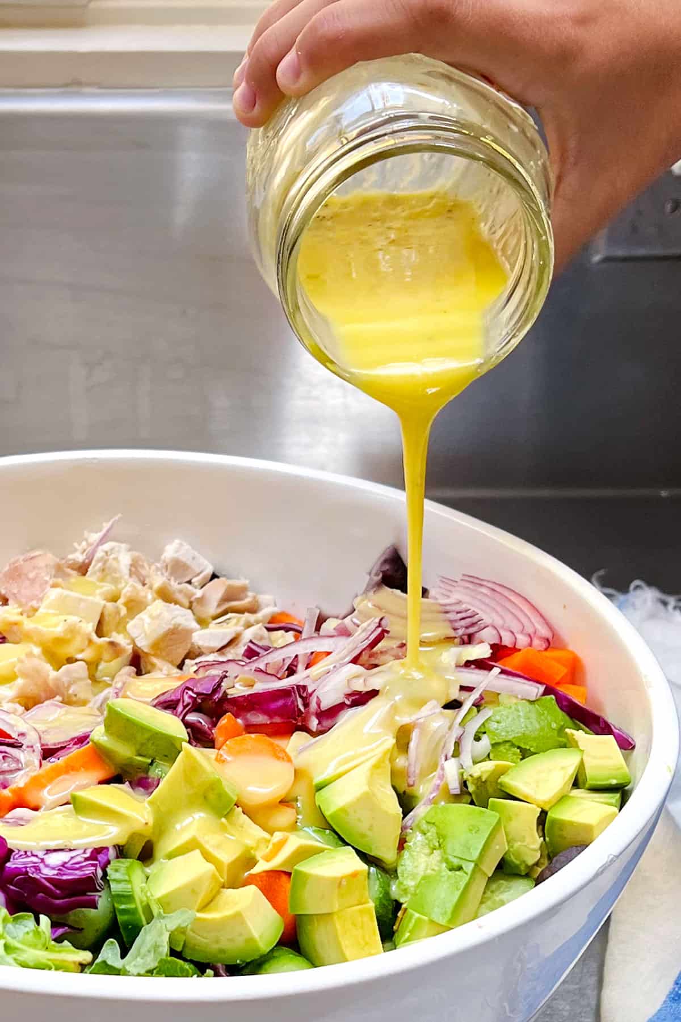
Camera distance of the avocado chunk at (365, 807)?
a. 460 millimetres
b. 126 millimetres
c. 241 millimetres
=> a.
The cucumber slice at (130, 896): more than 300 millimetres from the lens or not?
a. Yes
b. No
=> a.
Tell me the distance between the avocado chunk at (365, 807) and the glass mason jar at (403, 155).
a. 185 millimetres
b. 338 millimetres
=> a.
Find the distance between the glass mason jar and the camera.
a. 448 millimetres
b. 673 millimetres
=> a.
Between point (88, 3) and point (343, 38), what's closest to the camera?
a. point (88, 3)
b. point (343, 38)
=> b.
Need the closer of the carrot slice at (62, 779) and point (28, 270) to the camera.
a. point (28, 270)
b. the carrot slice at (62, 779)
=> b.
